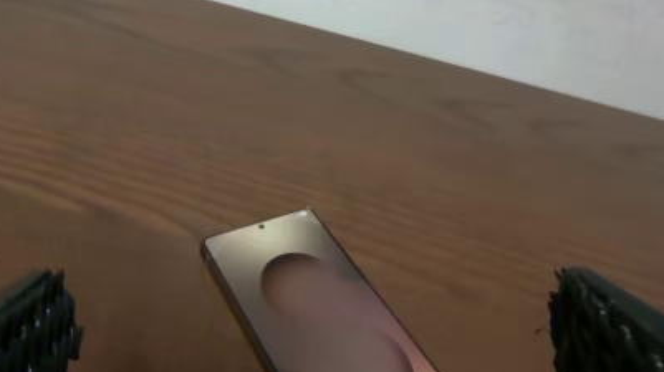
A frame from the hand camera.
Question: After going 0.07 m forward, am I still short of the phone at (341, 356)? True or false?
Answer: true

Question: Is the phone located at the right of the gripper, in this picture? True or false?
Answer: true

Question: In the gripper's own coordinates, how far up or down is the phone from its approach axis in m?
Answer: down: 0.153

